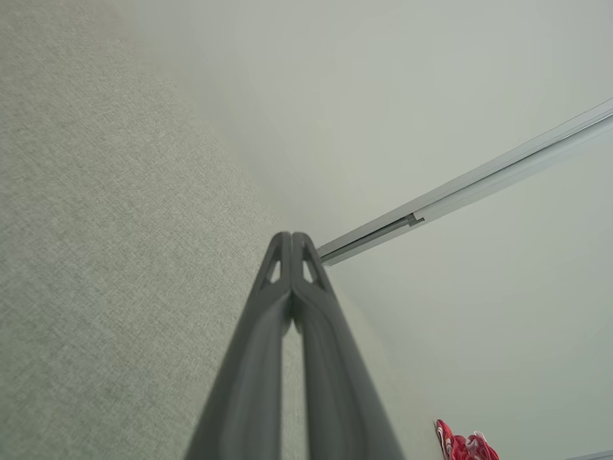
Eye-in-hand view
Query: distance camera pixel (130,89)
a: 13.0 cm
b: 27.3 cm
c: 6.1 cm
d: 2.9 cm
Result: b
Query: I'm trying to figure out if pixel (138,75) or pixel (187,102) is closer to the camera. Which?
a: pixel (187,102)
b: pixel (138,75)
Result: b
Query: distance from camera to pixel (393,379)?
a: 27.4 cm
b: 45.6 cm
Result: b
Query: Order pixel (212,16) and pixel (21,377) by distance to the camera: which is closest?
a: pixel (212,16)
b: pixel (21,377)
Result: b
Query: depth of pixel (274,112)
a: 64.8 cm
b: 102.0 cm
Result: a
